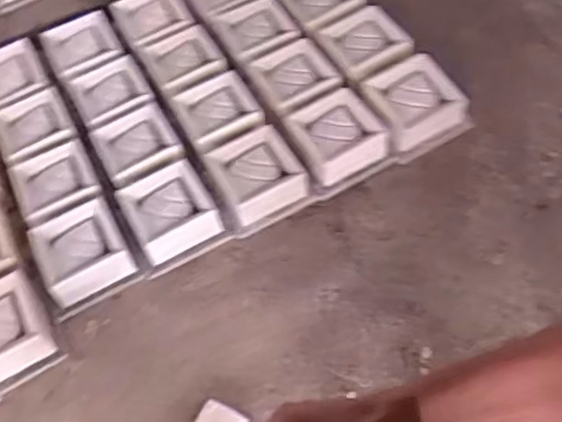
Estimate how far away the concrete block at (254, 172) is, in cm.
182.5
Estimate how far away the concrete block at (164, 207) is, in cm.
178.9
